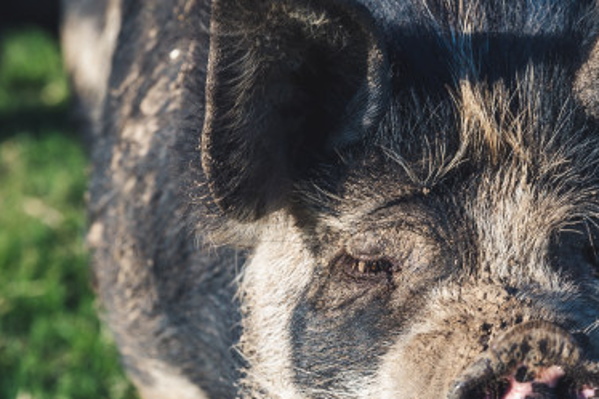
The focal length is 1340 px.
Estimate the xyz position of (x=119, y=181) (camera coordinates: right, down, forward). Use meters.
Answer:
(-0.41, -0.04, 3.05)

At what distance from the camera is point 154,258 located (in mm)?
2900

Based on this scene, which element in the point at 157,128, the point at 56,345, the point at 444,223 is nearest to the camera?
the point at 444,223

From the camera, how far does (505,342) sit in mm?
2156

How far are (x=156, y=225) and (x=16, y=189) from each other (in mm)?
3289

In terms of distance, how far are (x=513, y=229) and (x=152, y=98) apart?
932 millimetres

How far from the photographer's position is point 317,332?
2.50 meters

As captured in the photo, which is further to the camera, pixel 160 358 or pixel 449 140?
pixel 160 358

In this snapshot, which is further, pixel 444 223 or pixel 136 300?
pixel 136 300

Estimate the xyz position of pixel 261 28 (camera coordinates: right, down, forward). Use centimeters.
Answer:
(-6, -29, 227)

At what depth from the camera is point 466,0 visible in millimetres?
2556

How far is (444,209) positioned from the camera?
7.85 ft

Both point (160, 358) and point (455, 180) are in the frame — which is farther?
point (160, 358)

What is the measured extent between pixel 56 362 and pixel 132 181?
5.22 ft

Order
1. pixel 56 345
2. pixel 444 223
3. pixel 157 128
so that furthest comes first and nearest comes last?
pixel 56 345 → pixel 157 128 → pixel 444 223

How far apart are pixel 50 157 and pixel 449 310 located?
14.6 ft

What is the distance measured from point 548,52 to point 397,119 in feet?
1.05

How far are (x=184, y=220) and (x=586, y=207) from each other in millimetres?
835

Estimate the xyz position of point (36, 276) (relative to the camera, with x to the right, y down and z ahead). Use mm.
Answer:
(-1007, 294, 5080)

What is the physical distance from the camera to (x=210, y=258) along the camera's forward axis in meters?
2.78

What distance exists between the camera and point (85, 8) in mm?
4268

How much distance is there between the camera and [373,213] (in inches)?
95.8

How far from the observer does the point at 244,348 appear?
106 inches
